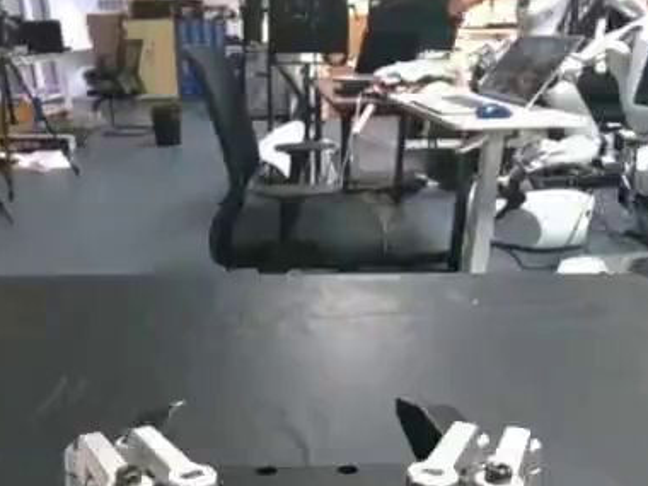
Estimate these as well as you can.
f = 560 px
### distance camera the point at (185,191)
383 cm

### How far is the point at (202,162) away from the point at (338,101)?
258 cm

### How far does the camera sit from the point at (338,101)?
227 cm

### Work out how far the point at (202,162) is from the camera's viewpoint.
461 cm

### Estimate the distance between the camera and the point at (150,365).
44 cm

